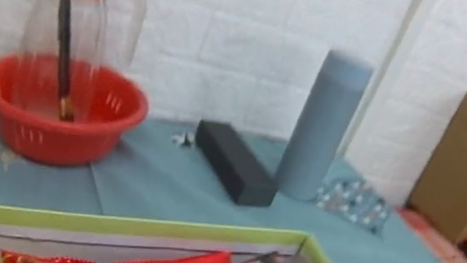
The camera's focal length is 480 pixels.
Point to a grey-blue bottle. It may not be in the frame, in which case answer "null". (325, 123)
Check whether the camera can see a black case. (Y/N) Y
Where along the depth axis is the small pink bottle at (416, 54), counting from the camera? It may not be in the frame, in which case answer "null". null
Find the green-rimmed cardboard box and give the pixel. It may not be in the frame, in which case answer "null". (98, 224)
